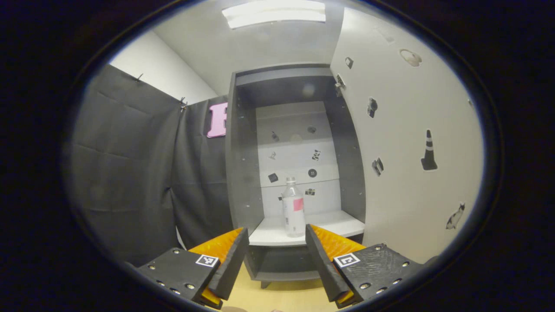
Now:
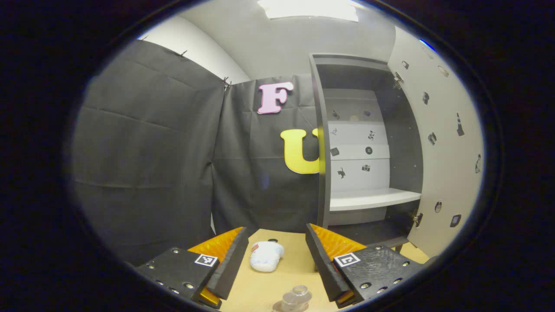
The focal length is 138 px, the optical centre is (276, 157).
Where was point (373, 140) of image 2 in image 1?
[318, 160]
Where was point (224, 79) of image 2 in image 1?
[181, 100]
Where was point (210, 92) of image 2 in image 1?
[166, 117]
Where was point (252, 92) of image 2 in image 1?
[203, 114]
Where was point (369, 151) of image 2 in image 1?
[313, 174]
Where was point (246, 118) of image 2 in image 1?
[197, 142]
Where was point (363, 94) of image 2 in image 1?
[309, 108]
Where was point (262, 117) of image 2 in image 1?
[211, 140]
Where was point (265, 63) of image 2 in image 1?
[228, 77]
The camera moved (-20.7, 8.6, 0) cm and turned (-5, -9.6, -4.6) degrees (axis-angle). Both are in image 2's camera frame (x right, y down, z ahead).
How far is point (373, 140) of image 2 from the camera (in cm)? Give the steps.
Match in image 1: (318, 160)
Lens distortion: too large to triangulate
Depth: about 58.9 cm
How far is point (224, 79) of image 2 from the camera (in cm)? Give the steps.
Match in image 1: (181, 100)
Lens distortion: too large to triangulate
Depth: about 121.0 cm
